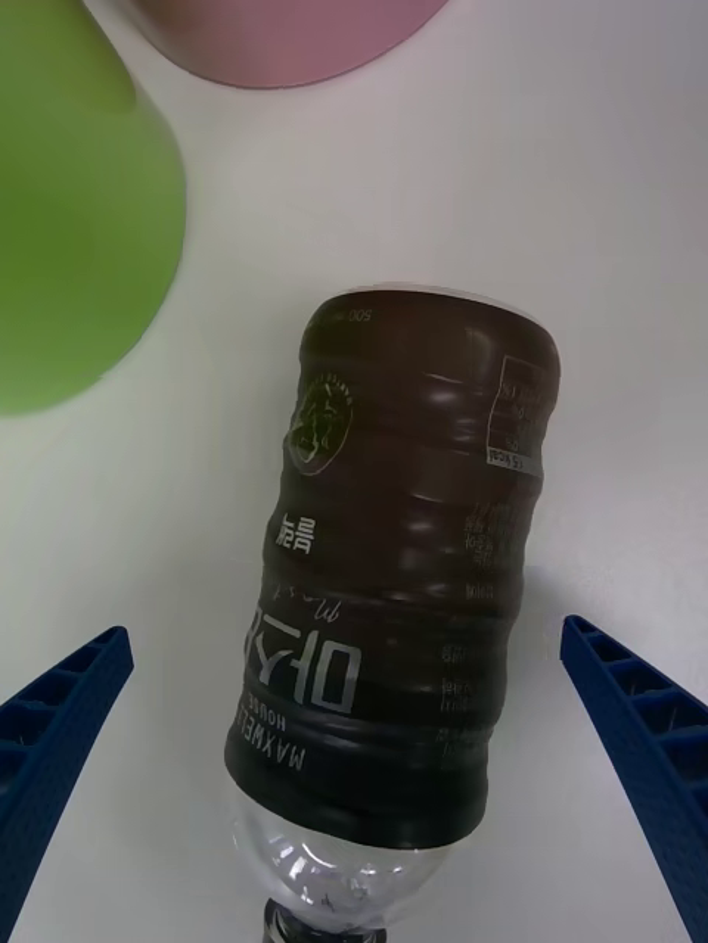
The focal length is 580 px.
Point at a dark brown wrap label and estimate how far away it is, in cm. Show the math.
Location: (400, 603)
Opposite edges: (344, 837), (443, 298)
Size in the image = sqrt((443 - 344)^2 + (837 - 298)^2) = 548 px
True size: about 11.7 cm
Depth = focal length * true size / size in the image = 580 * 11.7 / 548 = 12.4 cm
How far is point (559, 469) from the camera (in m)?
0.176
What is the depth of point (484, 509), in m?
0.128
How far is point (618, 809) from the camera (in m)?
0.165
